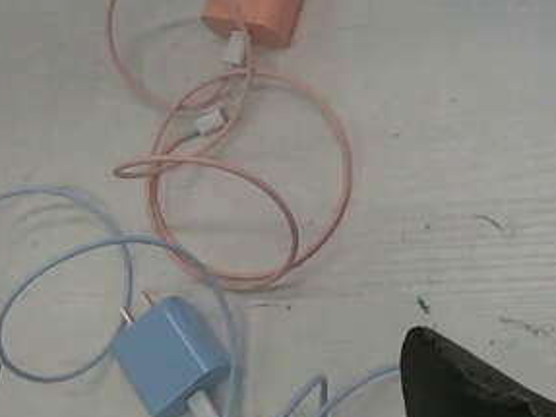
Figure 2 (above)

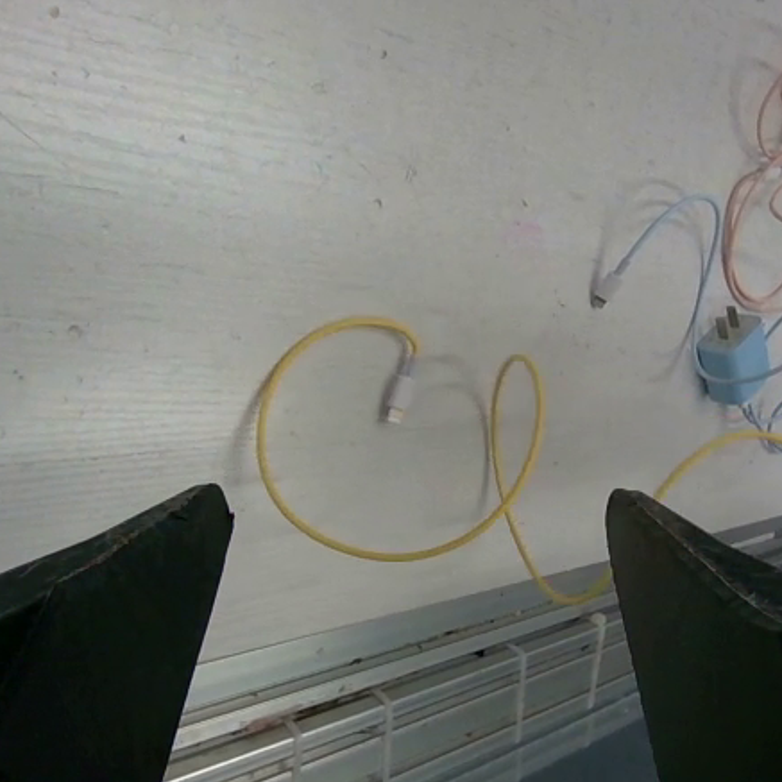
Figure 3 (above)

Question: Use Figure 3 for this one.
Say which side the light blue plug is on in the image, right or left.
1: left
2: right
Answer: 2

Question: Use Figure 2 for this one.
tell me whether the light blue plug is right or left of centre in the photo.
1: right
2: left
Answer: 2

